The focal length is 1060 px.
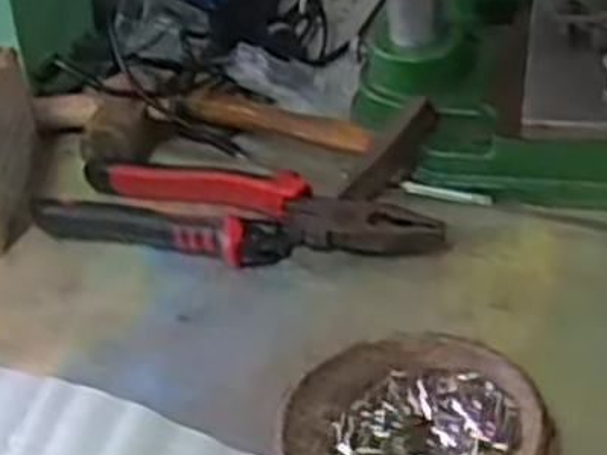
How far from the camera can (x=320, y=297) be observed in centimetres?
54.7

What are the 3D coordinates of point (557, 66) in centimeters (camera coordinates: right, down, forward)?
(14.6, -9.2, 60.7)

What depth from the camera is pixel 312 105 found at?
68.9cm

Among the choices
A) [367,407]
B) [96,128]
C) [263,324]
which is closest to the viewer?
[367,407]

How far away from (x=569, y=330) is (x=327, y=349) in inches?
4.61

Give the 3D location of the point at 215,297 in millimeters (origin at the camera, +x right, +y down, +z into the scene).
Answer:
(-46, 37, 557)

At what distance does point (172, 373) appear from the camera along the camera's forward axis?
20.40 inches

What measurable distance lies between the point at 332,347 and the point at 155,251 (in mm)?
126

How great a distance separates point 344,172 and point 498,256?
0.423 ft

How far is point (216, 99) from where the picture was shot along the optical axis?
69.7cm

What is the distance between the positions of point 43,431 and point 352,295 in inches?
6.52

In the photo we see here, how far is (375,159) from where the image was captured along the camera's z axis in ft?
2.063

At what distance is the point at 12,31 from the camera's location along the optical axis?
2.284 feet

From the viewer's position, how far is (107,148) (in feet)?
2.096

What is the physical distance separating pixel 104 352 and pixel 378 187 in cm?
18.2

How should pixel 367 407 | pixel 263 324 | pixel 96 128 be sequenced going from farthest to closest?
1. pixel 96 128
2. pixel 263 324
3. pixel 367 407

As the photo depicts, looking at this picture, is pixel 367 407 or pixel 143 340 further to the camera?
pixel 143 340

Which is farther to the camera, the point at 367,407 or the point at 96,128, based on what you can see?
the point at 96,128

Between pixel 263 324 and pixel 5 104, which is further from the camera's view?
pixel 5 104

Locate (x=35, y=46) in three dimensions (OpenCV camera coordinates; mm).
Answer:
(-176, -119, 710)

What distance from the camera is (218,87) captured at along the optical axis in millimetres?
698

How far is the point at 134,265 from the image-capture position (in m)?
0.582

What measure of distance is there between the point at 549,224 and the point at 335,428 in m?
0.181
